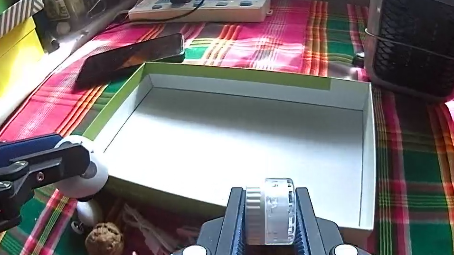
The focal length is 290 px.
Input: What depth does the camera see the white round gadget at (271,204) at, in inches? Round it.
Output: 4 inches
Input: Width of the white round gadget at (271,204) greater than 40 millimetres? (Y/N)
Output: N
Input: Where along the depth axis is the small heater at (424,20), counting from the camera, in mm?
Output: 233 millimetres
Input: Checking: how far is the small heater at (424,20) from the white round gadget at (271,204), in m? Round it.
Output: 0.24 metres
